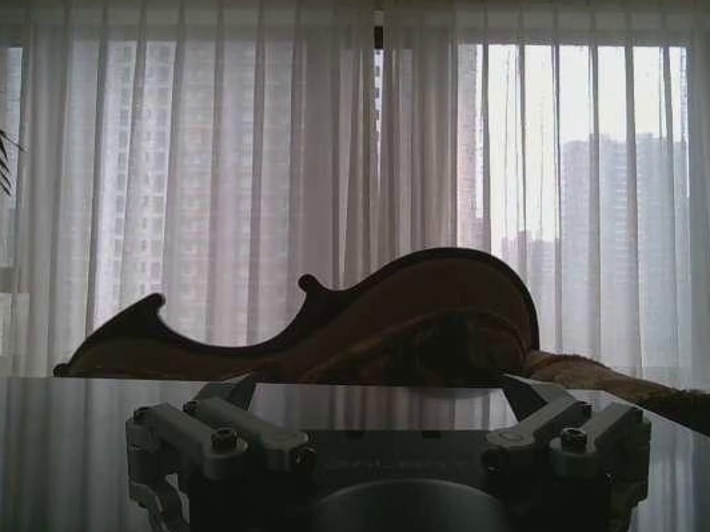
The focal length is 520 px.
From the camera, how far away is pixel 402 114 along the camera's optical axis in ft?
8.09

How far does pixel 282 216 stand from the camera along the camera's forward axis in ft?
7.93

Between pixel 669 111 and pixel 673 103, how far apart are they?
1.86 inches

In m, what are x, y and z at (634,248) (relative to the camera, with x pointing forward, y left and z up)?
(2.421, -1.311, 0.081)

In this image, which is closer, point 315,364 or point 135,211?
point 315,364

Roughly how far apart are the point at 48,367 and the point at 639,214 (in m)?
2.84

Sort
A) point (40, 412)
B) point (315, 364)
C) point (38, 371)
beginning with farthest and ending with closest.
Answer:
1. point (38, 371)
2. point (315, 364)
3. point (40, 412)

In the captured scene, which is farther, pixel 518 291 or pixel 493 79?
pixel 493 79

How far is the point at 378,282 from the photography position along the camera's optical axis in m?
1.80

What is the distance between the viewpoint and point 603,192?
2.44 meters

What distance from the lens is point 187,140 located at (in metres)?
2.43

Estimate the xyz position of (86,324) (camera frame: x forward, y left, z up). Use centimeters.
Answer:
(238.6, 124.1, -27.2)

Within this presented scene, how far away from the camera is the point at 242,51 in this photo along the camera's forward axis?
246.1 centimetres

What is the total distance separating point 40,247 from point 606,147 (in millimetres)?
2712

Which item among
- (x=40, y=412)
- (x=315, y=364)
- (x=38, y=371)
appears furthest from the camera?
(x=38, y=371)

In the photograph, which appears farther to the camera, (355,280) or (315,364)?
(355,280)

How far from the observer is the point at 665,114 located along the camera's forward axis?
2.46m

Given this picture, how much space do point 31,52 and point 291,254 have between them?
1.60 meters

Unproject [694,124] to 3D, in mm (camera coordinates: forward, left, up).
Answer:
(2460, -1624, 677)

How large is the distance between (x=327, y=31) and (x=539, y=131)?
111.9cm

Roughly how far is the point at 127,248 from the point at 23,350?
0.68m

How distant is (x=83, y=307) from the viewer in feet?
7.84

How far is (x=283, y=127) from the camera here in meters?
2.44
